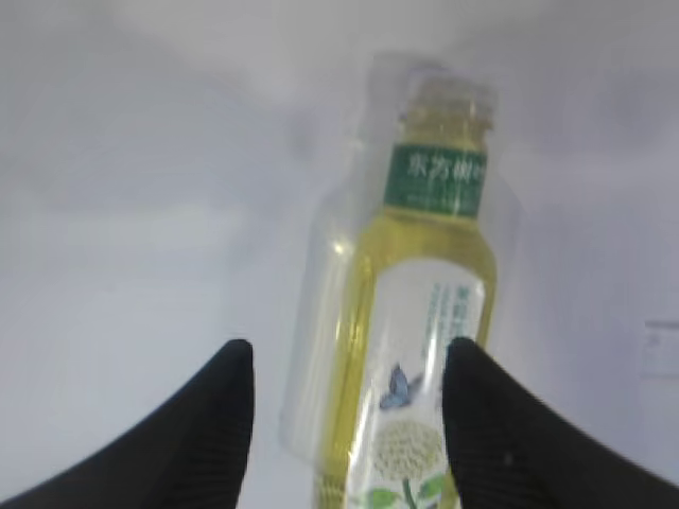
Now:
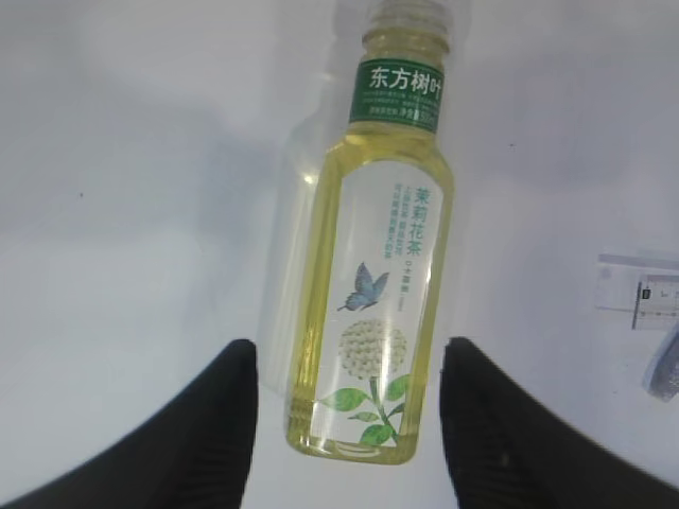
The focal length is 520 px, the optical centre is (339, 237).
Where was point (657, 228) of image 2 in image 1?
out of view
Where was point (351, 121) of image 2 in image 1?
[386, 203]
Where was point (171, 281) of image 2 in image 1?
[198, 352]
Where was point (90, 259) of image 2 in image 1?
[118, 330]
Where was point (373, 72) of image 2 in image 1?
[411, 159]
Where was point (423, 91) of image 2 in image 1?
[465, 179]
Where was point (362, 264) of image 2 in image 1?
[397, 364]
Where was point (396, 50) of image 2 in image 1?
[435, 135]
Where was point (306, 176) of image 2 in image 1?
[336, 245]
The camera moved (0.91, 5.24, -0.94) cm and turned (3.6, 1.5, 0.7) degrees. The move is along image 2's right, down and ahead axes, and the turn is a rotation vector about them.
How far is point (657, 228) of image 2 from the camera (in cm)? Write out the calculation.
Same point in image 1: out of view, so can't triangulate
Depth ≈ 29.3 cm
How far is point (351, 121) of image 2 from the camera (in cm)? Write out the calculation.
Same point in image 1: (386, 203)
Lens distortion: small
Without the rotation = (386, 203) rotated by (-3.6, -1.5, -0.7) degrees = (372, 235)
Shift in y = 235 - 121 = 114 px
Pixels from centre = 235 - 237 = -2 px
Depth = (focal length * move down - pixels from centre * move ahead) / shift = (520 * 5.24 - (-2) * (-0.94)) / 114 = (2724.8 - 1.88) / 114 = 2722.92 / 114 = 23.9 cm
